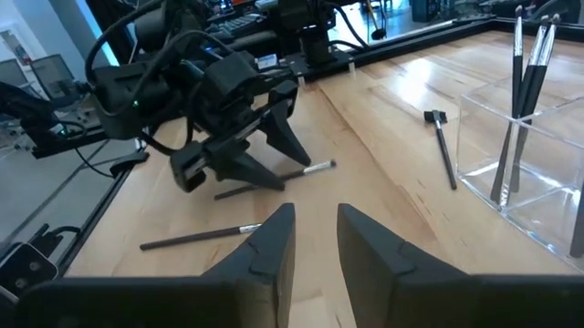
distance from camera to the point at (x=177, y=208): 339 mm.
which farther the point at (x=406, y=82) vs the point at (x=218, y=83): The point at (x=406, y=82).
sensor-to-point at (x=260, y=85) distance: 330 mm.
the point at (x=237, y=311) camera distance: 35 mm.
lens-to-point at (x=160, y=273) distance: 258 mm.
the point at (x=52, y=169) depth estimate: 2941 mm.
